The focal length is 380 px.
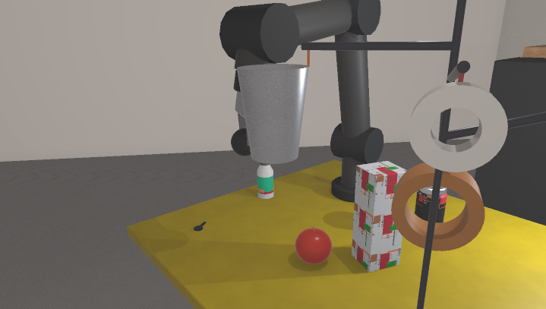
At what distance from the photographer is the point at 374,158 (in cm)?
106.3

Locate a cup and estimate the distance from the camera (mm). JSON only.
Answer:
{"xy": [273, 109], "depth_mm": 432}

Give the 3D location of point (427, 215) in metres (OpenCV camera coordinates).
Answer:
(0.355, 0.141, 0.861)

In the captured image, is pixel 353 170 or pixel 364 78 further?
pixel 353 170

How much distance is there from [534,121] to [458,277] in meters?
0.46

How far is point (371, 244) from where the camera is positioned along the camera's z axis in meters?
0.74

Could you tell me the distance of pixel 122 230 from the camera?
257.8cm

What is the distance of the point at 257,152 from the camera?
18.21 inches

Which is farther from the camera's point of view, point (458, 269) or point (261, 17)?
point (458, 269)

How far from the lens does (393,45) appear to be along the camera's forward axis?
0.41 m

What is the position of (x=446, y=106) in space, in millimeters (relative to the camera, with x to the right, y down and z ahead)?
(119, -33, 260)

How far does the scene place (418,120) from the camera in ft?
0.88

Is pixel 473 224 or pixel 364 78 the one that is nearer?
pixel 473 224

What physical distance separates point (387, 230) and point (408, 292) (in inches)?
4.72

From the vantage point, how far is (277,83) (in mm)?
420

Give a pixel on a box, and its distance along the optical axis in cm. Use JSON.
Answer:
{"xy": [376, 216], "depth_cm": 72.2}

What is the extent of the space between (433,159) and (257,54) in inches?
18.66

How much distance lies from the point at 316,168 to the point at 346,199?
11.24 inches

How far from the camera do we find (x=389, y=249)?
759mm
